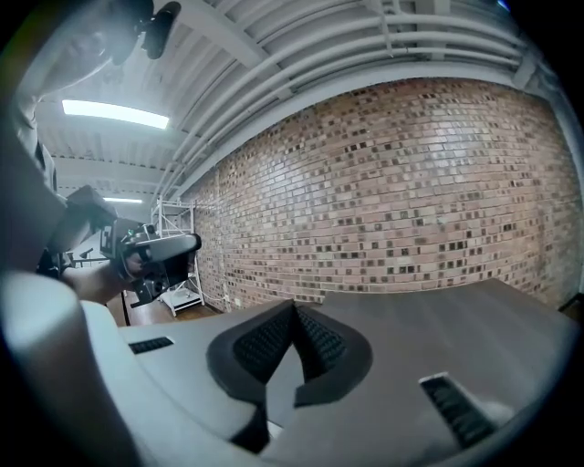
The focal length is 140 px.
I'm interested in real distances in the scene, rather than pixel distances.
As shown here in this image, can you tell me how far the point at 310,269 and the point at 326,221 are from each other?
1.351 ft

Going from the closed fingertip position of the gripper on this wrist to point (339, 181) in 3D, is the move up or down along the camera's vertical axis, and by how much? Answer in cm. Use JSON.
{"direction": "up", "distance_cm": 41.1}

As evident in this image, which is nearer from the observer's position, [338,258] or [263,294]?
[338,258]

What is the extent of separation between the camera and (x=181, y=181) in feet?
8.728

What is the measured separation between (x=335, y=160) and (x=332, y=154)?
0.055 metres

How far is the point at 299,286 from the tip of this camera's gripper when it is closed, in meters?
1.134

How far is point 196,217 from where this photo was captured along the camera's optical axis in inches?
85.36

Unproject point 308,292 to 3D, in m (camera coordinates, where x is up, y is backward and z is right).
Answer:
(-0.539, -1.099, 0.134)

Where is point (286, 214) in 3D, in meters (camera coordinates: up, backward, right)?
(0.126, -1.206, -0.062)

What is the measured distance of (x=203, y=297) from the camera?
2104 millimetres

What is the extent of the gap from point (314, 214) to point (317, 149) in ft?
1.830

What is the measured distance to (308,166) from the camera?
3.567 ft

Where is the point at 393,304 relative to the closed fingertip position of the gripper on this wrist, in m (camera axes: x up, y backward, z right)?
(-0.349, -0.475, 0.544)

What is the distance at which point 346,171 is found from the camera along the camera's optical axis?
0.936 meters

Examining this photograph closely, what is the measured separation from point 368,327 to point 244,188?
161.5 centimetres

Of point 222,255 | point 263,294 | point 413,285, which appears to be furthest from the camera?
point 222,255

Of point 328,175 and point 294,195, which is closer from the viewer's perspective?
point 328,175

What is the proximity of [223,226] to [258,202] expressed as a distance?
715mm

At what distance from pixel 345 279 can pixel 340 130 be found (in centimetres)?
117.0

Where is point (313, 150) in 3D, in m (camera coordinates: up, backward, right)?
(0.669, -1.061, 0.172)

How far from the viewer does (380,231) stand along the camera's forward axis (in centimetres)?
83.3

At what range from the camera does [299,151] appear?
1127 millimetres

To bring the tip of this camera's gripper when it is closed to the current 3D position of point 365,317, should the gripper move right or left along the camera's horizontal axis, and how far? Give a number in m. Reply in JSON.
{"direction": "right", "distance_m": 0.349}

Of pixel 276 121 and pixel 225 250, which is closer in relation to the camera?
pixel 276 121

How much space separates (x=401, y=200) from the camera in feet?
2.478

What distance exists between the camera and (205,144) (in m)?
1.537

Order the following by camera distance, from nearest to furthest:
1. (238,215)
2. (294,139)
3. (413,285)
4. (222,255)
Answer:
(413,285)
(294,139)
(238,215)
(222,255)
